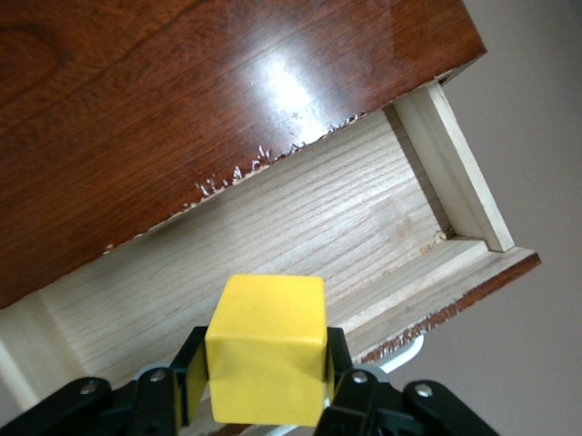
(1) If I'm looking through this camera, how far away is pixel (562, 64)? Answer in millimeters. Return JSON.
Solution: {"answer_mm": 430}
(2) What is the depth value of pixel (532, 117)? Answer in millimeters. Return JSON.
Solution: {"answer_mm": 425}
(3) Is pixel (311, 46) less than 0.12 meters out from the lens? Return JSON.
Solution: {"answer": false}
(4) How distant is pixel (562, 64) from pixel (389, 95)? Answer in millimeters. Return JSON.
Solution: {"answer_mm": 387}
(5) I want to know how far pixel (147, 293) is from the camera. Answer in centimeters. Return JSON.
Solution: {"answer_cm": 26.0}
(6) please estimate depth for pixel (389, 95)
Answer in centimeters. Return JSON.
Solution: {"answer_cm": 19.1}
